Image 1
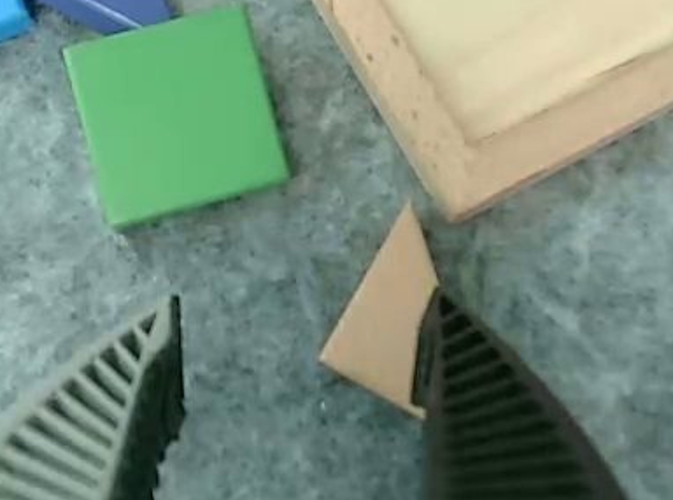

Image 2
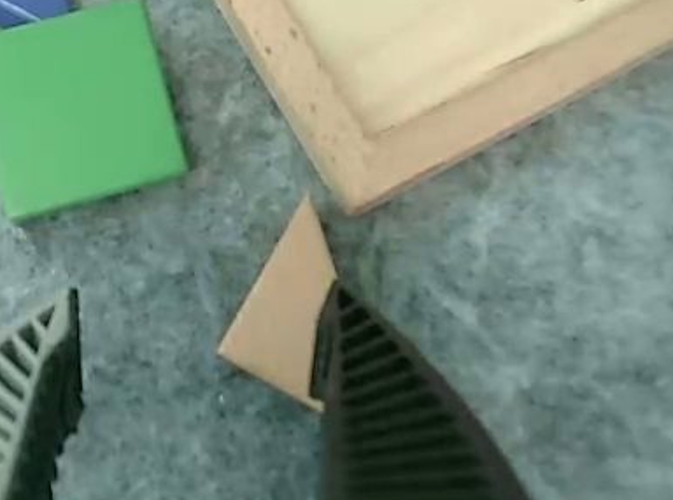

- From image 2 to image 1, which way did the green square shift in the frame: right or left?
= right
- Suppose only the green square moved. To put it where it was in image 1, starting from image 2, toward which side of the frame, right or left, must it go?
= right
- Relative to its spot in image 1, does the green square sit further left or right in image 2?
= left
